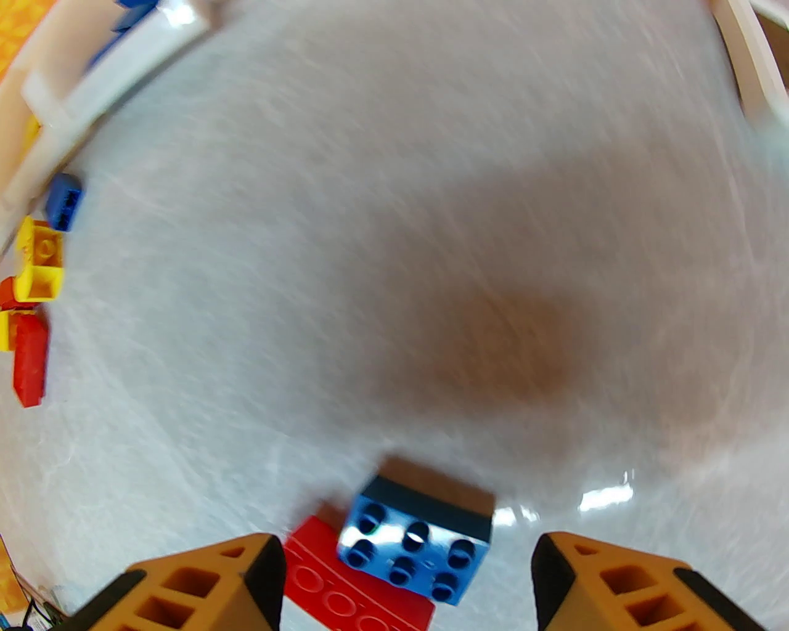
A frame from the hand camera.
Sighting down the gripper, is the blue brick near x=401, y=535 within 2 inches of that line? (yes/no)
Yes
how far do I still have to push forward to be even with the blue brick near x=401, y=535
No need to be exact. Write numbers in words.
One inch
